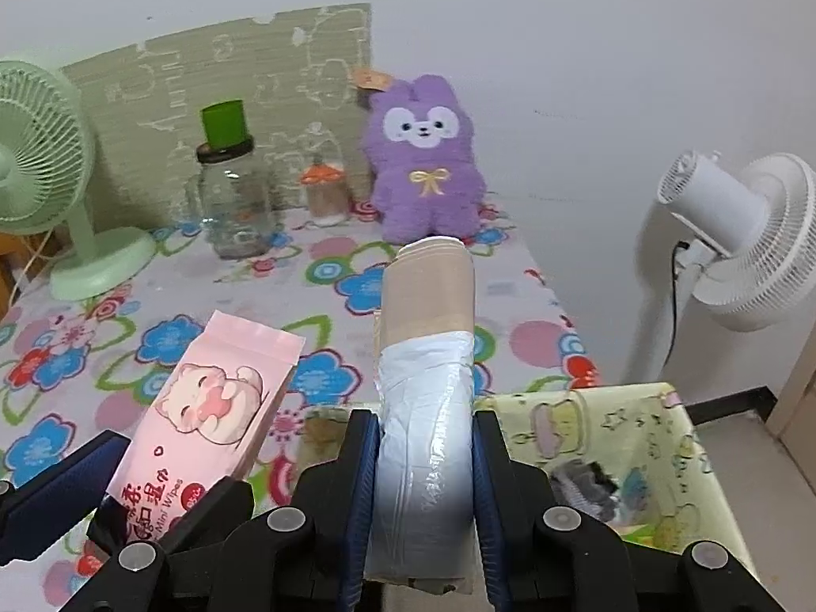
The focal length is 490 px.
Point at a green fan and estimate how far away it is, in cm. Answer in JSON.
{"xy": [17, 141], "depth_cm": 35.8}
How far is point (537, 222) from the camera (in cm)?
75.4
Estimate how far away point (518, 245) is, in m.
0.56
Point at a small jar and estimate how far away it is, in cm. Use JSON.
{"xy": [325, 184], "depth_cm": 58.1}
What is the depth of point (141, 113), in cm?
57.4
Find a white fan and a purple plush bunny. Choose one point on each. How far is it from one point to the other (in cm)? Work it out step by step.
White fan: at (764, 227), depth ≈ 55.5 cm
Purple plush bunny: at (417, 141), depth ≈ 55.2 cm
Difference in the image plane ≈ 49.3 cm
Depth difference = 55.5 - 55.2 = 0.3 cm
Straight-line distance = √(difference in the image plane² + depth difference²) = √(49.3² + 0.3²) = 49.3 cm
